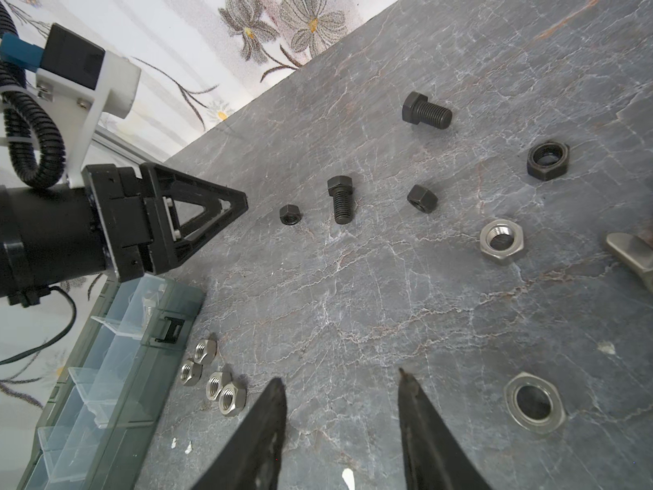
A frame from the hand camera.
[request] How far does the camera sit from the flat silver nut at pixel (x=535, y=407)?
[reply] 137 mm
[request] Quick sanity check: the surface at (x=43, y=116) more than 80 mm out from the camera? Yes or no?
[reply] yes
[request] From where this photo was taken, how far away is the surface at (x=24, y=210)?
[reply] 161 mm
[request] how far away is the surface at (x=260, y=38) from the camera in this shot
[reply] 459 mm
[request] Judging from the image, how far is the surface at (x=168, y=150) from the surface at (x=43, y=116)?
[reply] 660 mm
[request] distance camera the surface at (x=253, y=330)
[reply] 292 mm
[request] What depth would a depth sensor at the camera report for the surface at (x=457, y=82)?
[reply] 241 mm
